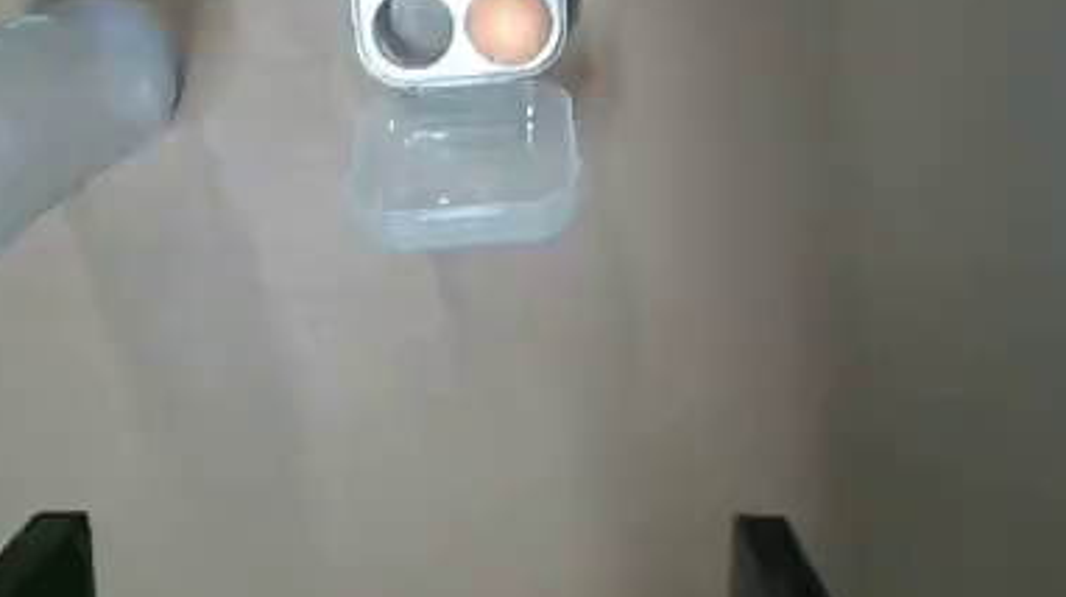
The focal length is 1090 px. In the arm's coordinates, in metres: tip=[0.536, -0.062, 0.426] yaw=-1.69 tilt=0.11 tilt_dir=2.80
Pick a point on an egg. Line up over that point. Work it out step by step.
Egg: at (512, 20)
Spot straight below the gripper: (491, 100)
Error right in the picture ≈ 0.011 m
Error up in the picture ≈ 0.042 m
Picture right, in the arm's axes = (cos(yaw), sin(yaw)) = (cos(-1.69), sin(-1.69)) = (-0.119, -0.993)
Picture up, in the arm's axes = (-sin(yaw), cos(yaw)) = (0.993, -0.119)
Move = error right × picture right + error up × picture up = 0.011 × (-0.119, -0.993) + 0.042 × (0.993, -0.119) = (0.040, -0.016) m
New position = tip + move = (0.536, -0.062) + (0.040, -0.016) = (0.576, -0.078) m
Length of the move = √(0.040² + (-0.016)²) = 0.043 m
Lined up before the move (within 0.02 m)? 0.043 ≥ 0.02, so no
